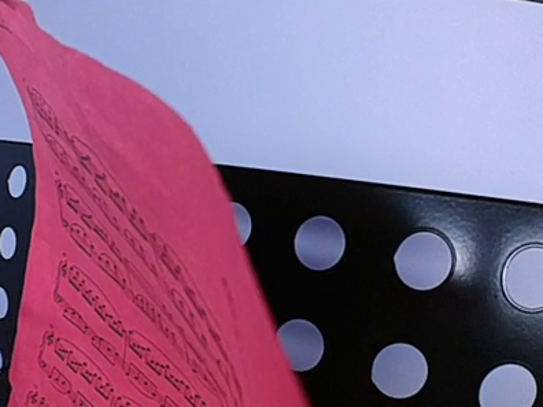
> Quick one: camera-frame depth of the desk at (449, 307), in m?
0.169
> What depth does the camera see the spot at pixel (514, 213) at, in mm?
163
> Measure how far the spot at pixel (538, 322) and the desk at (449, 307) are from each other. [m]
0.037
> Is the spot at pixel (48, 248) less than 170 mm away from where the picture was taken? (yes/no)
No.
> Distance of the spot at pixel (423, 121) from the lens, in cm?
47.8
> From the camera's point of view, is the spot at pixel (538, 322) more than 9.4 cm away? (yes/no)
Yes.
